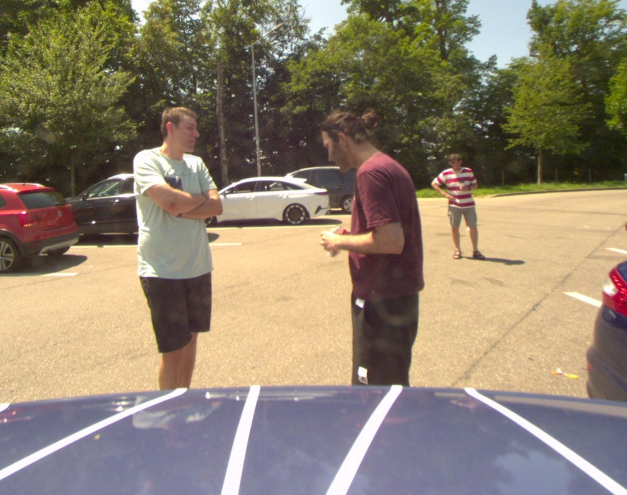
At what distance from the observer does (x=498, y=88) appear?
119 ft

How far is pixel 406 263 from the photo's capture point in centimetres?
182

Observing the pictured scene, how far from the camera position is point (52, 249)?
6.82m

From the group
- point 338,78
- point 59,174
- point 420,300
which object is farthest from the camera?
point 338,78

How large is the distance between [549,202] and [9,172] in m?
25.3

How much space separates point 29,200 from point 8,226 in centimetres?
67

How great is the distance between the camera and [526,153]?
4083 centimetres

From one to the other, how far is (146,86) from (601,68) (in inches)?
1617

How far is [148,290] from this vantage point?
2.19 metres

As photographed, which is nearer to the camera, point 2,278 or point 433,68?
point 2,278

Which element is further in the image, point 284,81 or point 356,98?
point 284,81

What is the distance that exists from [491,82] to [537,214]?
2646 centimetres

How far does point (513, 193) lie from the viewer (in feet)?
77.0

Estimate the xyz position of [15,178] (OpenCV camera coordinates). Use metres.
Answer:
(-14.81, -3.31, 18.69)

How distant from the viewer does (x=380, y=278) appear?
1.70 meters

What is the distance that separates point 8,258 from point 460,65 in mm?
35549

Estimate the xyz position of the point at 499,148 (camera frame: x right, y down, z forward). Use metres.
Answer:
(14.96, -8.30, 35.91)

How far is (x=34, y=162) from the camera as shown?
1518 cm

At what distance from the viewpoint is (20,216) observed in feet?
20.7

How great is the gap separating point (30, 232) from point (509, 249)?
29.2 feet

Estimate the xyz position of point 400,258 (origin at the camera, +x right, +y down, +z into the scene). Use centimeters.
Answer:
(34, 3, 180)

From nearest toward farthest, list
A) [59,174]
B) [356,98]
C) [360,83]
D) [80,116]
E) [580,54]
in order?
[80,116], [59,174], [356,98], [360,83], [580,54]

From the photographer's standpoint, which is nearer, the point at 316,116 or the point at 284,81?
the point at 316,116
